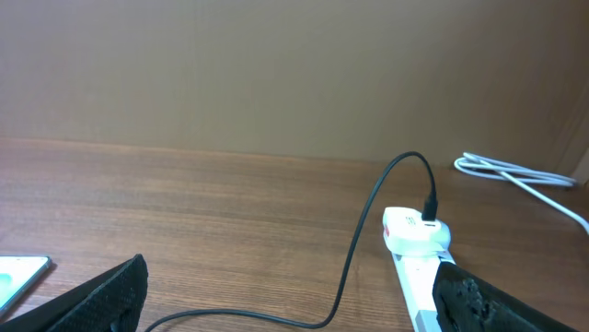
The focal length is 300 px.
| the surface at (104, 97) depth estimate | 60.5 centimetres |
| the surface at (405, 141) to the surface at (421, 100) dist | 8.5 centimetres |
| the surface at (421, 100) vs the surface at (371, 225) nearer | the surface at (371, 225) |
| camera depth of the surface at (367, 57) | 54.1 centimetres |
| range the surface at (371, 225) to the surface at (104, 97) | 57.3 centimetres |
| lens-to-surface at (211, 170) distance | 55.9 centimetres |
| the surface at (238, 226) depth value | 41.2 centimetres |
| measured depth of the surface at (405, 141) | 60.5 centimetres |
